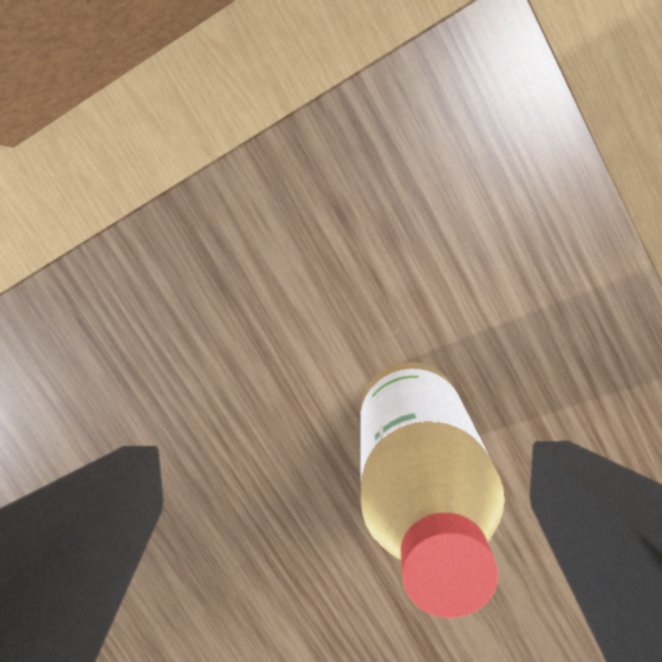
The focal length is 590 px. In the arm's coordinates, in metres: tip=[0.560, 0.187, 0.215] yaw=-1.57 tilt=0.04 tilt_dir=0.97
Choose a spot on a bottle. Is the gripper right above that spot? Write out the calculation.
Bottle: pixel (429, 488)
Where the gripper would land: (355, 295)
Offset right in the picture ≈ 0.027 m
Offset up in the picture ≈ -0.049 m
Picture right, in the arm's axes = (cos(yaw), sin(yaw)) = (cos(-1.57), sin(-1.57)) = (0.001, -1.000)
Picture up, in the arm's axes = (-sin(yaw), cos(yaw)) = (1.000, 0.001)
Move = offset right · picture right + offset up · picture up = 0.027 · (0.001, -1.000) + (-0.049) · (1.000, 0.001) = (-0.049, -0.027) m
Goal = tip + move = (0.560, 0.187) + (-0.049, -0.027) = (0.511, 0.160) m
Distance to move = √((-0.049)² + (-0.027)²) = 0.056 m
Lined up (within 0.02 m)? 0.056 ≥ 0.02, so no
